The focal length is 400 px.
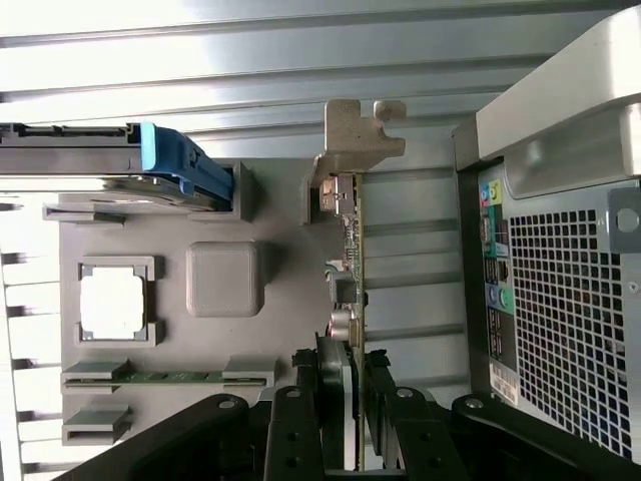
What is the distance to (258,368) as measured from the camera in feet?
0.906

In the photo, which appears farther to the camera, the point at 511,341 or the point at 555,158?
the point at 511,341

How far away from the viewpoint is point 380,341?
0.977 ft

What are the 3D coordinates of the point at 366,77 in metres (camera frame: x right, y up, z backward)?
(0.035, 0.126, -0.294)

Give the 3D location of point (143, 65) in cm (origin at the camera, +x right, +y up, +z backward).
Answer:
(-13.1, 13.4, -29.2)

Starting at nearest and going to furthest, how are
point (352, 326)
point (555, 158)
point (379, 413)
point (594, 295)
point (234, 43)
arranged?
point (379, 413) < point (352, 326) < point (594, 295) < point (555, 158) < point (234, 43)

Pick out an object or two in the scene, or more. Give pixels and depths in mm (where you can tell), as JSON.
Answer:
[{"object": "gpu", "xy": [349, 262]}, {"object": "blue caddy", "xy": [189, 169], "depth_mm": 161}, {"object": "holder", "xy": [96, 217], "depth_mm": 252}]

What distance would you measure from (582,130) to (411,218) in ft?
0.459

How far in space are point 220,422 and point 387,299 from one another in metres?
0.218

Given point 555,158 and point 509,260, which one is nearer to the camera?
point 555,158

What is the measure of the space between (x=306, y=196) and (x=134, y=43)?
0.182 meters

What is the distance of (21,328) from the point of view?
0.295m

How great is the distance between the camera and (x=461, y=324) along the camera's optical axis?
0.297 m

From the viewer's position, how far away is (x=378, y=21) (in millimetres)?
293

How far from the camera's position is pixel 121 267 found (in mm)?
275

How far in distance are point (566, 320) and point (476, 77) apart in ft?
0.632

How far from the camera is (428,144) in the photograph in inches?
11.62

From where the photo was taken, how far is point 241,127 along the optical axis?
29.4 cm
